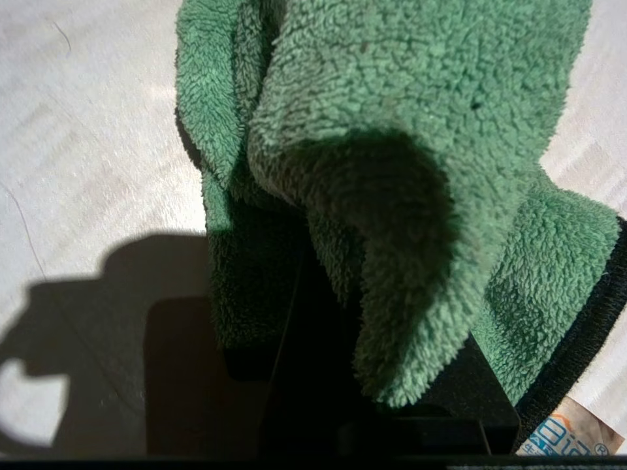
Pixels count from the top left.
Say the depth of the surface at (175, 164). ~12.0 cm
i need the depth for the surface at (225, 218) ~12.0 cm
Estimate the camera's range to the surface at (149, 75). ~12.1 cm
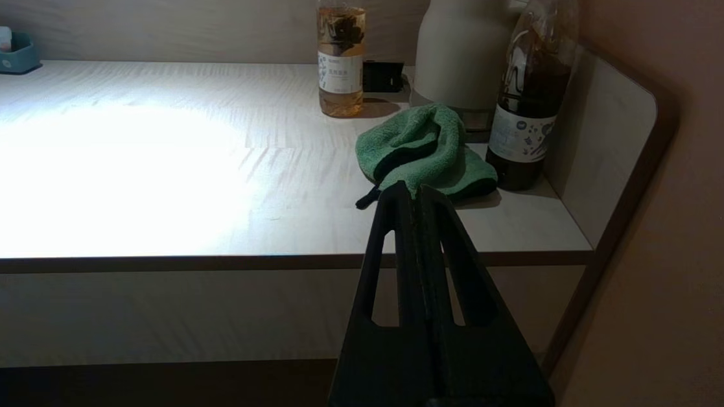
Say the depth of the dark glossy bottle located at (530, 91). ~40.2 cm
i need the depth for the worktop located at (161, 175) ~49.0 cm
Estimate the camera's range to the surface at (13, 228). ~41.4 cm
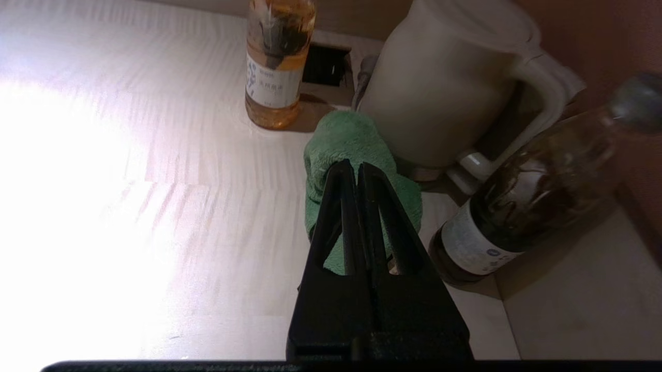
Say the depth of the cloth located at (351, 136). ~31.8 cm
i need the depth for the surface at (447, 91) ~29.4 cm
Estimate the camera's range to the surface at (472, 73). ~27.8 cm
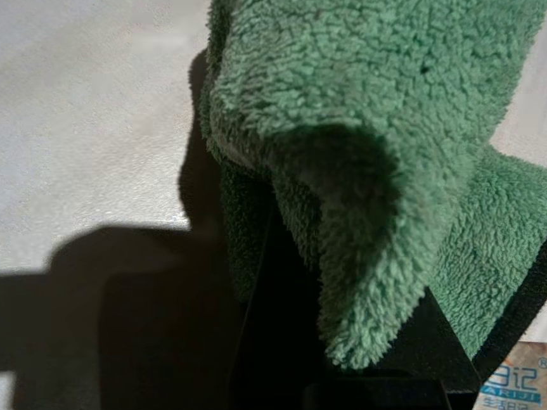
Say the depth of the surface at (509, 230). ~11.1 cm
i need the depth for the surface at (130, 56) ~12.9 cm
Estimate the camera's range to the surface at (29, 282). ~11.2 cm
